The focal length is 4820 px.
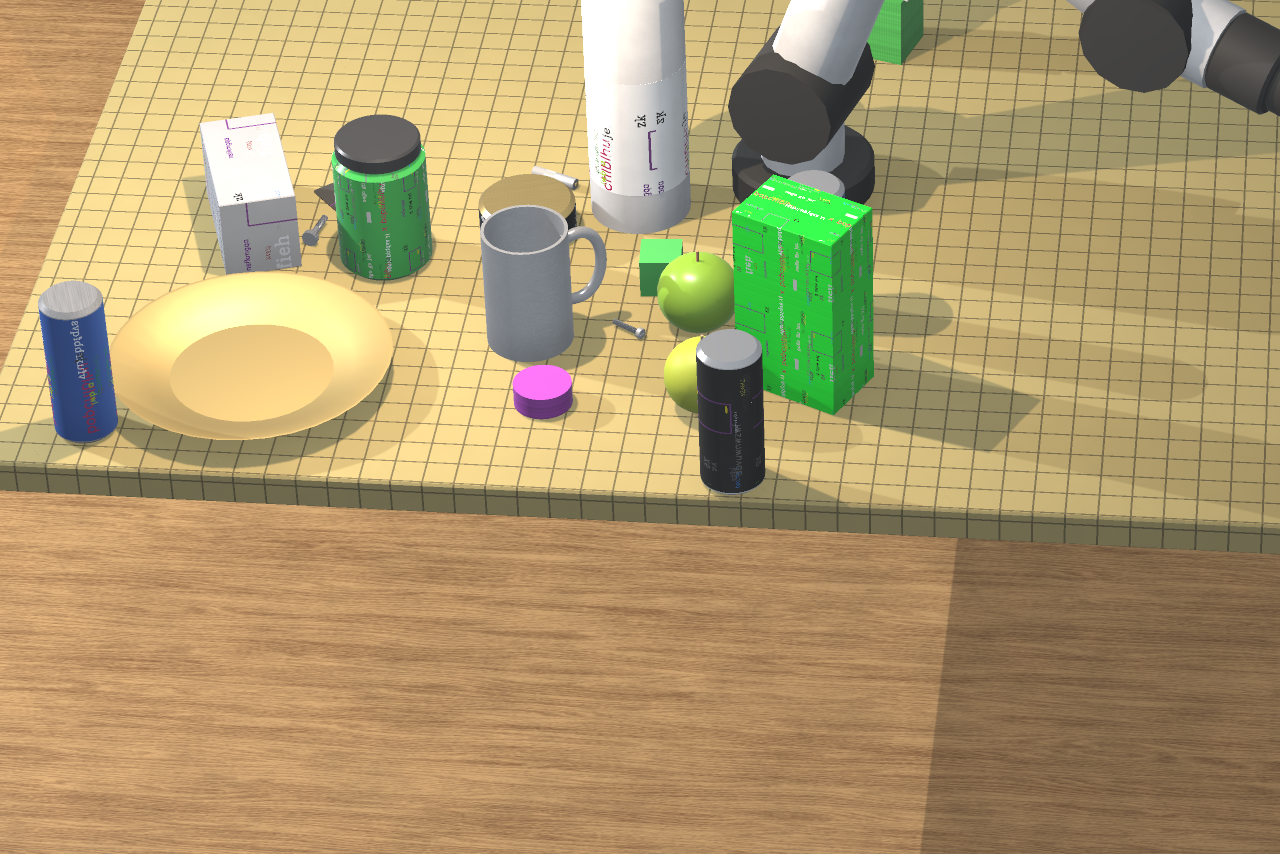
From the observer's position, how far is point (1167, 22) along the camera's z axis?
3994mm

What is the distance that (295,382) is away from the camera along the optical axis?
4056 mm

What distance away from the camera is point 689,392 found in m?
3.972

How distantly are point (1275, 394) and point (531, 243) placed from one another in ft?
2.097

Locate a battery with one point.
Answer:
[558, 176]

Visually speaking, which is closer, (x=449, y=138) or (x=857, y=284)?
(x=857, y=284)

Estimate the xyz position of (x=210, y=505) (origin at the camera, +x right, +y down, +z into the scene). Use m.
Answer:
(-0.439, 0.080, 4.919)

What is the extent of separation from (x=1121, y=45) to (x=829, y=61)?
0.868ft

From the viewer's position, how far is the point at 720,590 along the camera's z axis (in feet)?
15.680

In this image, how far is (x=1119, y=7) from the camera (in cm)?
400.5

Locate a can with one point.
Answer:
[730, 411]

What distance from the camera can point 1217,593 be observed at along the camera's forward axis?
474.8cm

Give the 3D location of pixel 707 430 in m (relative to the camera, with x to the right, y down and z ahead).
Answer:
(0.054, 0.003, 3.883)

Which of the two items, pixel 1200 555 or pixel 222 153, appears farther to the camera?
pixel 1200 555

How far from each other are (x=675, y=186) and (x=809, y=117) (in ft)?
0.454

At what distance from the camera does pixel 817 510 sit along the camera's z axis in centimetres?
390.8

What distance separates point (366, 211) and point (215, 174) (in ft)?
0.490

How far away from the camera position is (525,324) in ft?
13.289

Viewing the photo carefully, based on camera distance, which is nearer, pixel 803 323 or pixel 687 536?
pixel 803 323
